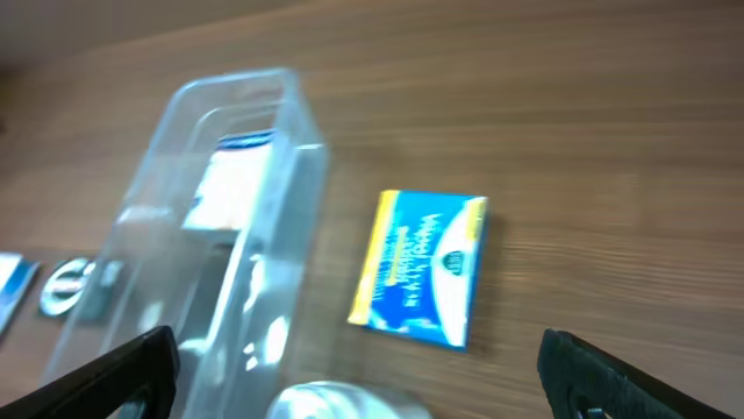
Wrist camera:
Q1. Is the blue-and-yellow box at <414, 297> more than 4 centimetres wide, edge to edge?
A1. Yes

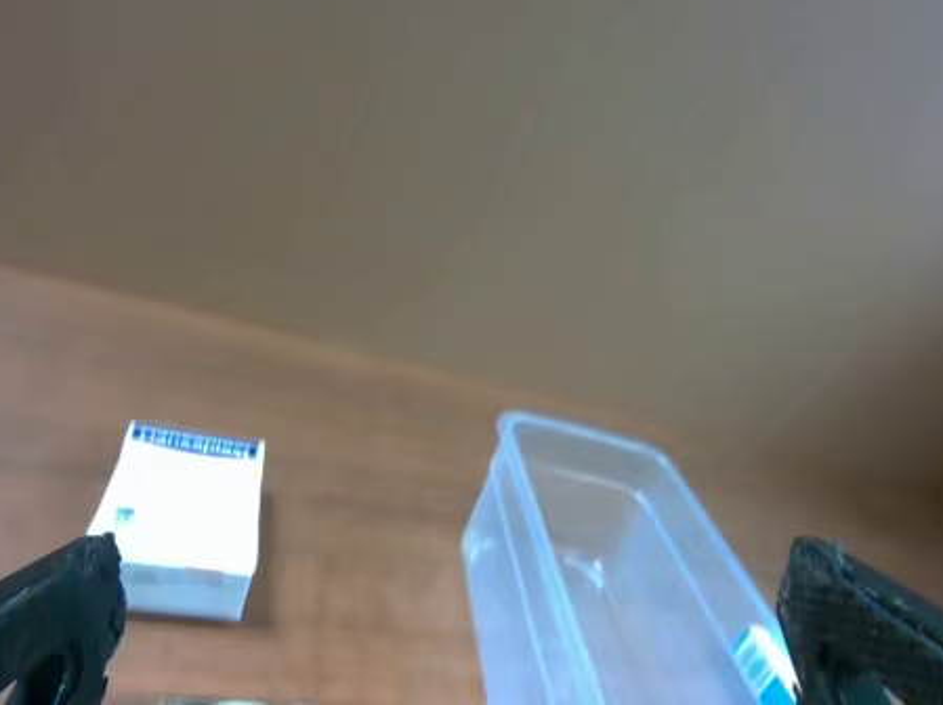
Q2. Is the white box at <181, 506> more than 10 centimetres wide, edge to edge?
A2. No

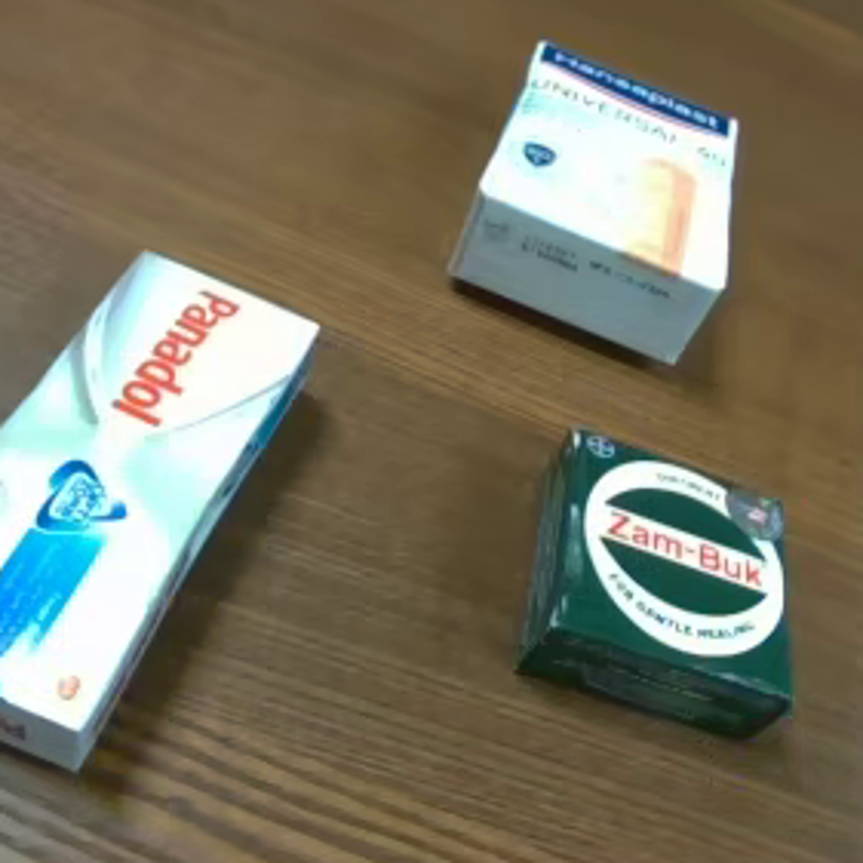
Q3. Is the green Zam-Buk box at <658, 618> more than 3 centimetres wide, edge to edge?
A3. Yes

